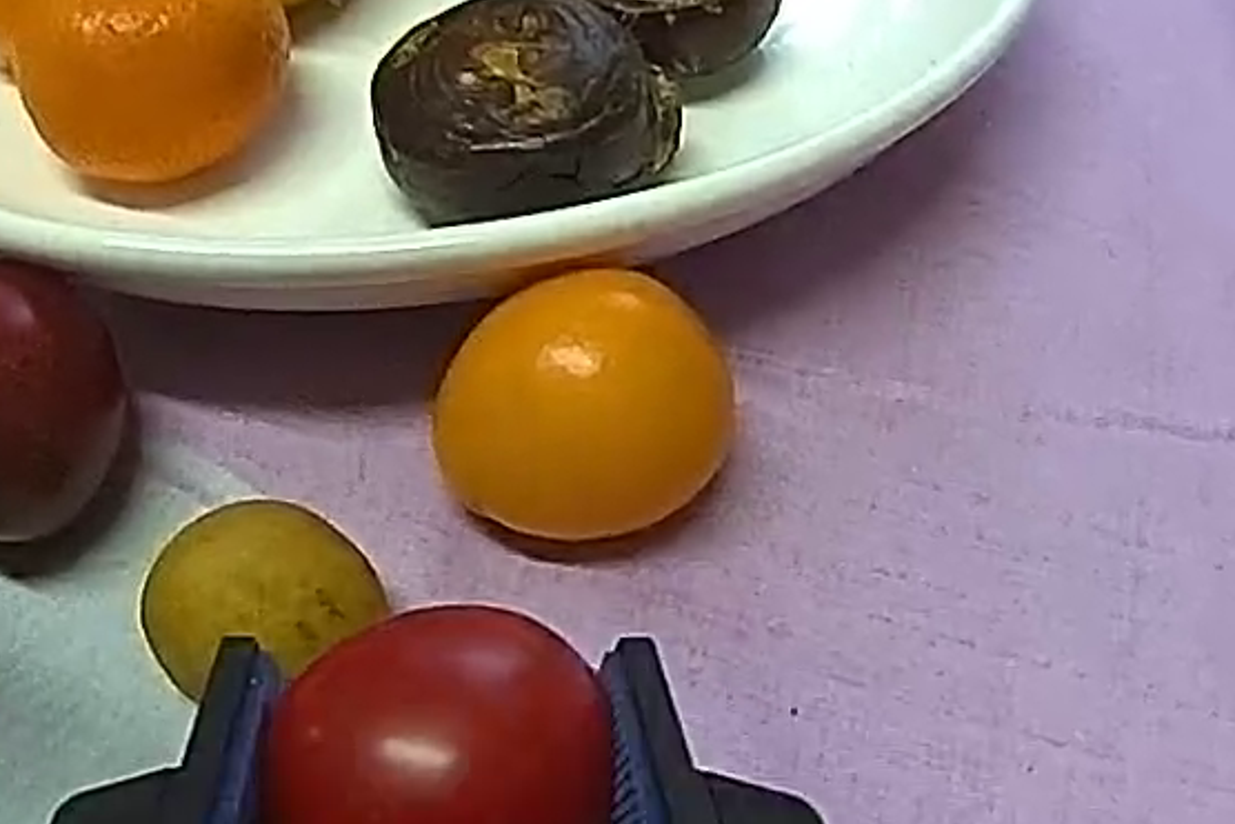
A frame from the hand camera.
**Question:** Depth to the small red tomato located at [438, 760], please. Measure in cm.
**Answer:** 10.2 centimeters

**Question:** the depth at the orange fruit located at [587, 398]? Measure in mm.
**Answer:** 167 millimeters

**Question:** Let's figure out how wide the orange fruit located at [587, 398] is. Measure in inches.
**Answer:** 1.5 inches

